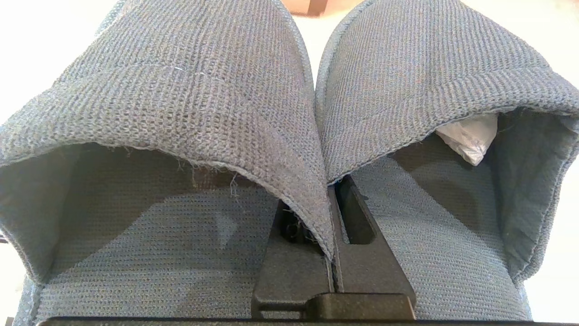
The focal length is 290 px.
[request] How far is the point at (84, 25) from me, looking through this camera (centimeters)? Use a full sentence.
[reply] The point at (84, 25) is at a depth of 62.3 cm.
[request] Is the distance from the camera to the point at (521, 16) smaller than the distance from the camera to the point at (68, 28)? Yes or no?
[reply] no
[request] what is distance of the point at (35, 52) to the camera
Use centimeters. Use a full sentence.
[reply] The camera's distance to the point at (35, 52) comes out to 60.5 cm.
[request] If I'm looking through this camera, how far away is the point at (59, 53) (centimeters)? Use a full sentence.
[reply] Measured from the camera, the point at (59, 53) is 61.0 cm away.
